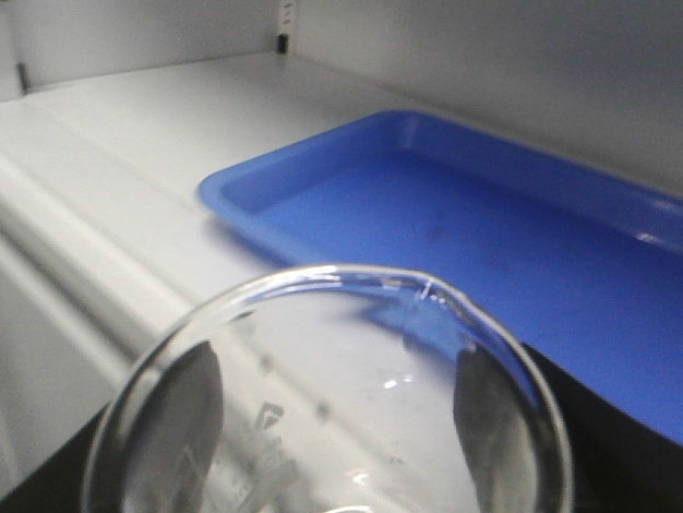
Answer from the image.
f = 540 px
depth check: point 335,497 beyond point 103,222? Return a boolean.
False
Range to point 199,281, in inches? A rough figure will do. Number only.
12
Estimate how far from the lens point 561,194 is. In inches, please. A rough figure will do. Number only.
17
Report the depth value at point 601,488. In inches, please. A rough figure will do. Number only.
3
